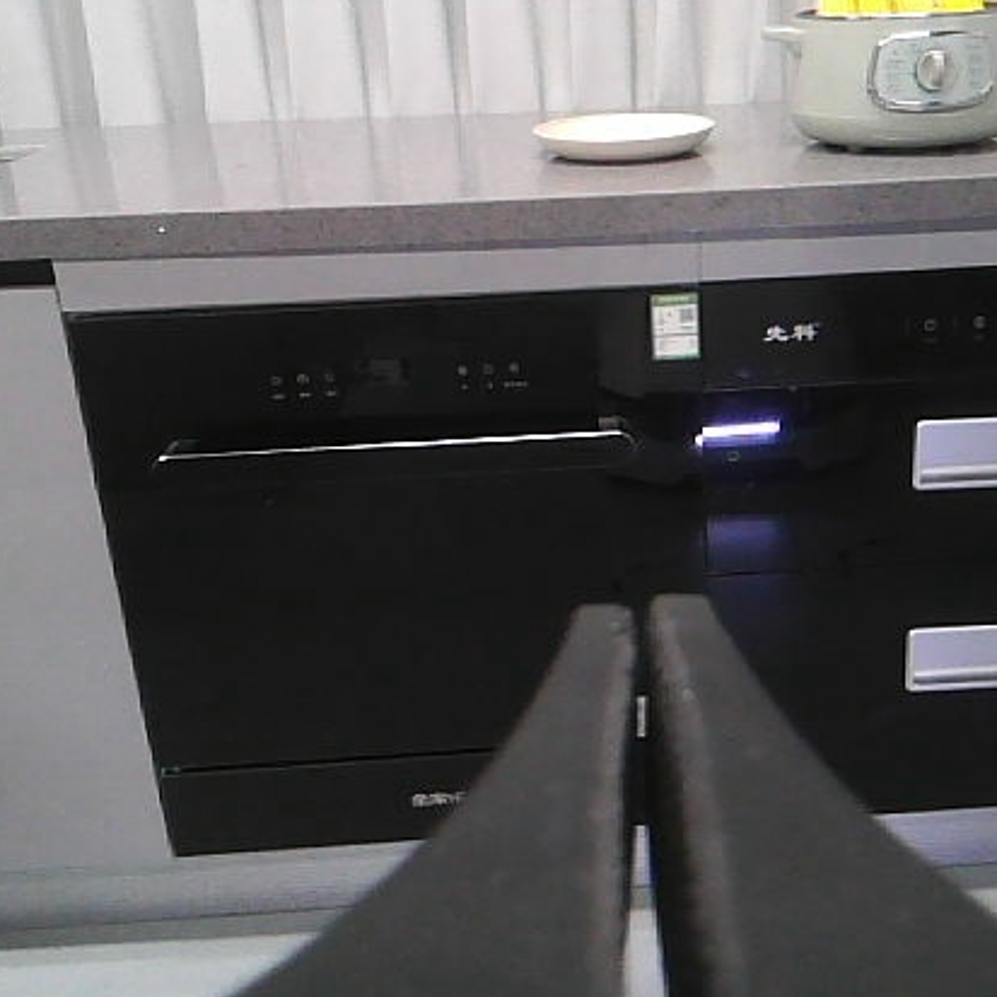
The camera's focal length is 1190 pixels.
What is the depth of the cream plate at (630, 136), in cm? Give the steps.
Actual size ≈ 17.4 cm
Opposite edges: (542, 140), (708, 134)
Apparent size = √((708 - 542)² + (140 - 134)²) = 166 px
Depth = focal length · actual size / apparent size = 1190 · 17.4 / 166 = 124.7 cm
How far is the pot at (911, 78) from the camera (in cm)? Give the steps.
Actual size ≈ 12.4 cm
Opposite edges: (909, 16), (914, 146)
Apparent size = √((914 - 909)² + (146 - 16)²) = 130 px
Depth = focal length · actual size / apparent size = 1190 · 12.4 / 130 = 113.5 cm
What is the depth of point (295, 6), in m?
1.638
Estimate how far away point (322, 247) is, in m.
1.097
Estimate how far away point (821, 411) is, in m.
1.185
